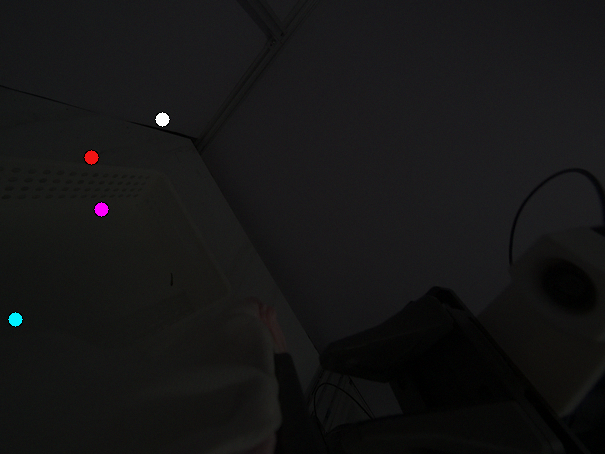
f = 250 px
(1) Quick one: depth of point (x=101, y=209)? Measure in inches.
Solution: roughly 15.4 inches
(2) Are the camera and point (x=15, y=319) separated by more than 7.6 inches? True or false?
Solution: true
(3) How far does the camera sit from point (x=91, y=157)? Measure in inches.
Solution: roughly 17.0 inches
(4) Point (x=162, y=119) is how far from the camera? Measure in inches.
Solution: roughly 25.2 inches
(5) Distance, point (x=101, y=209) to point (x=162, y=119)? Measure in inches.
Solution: roughly 13.7 inches
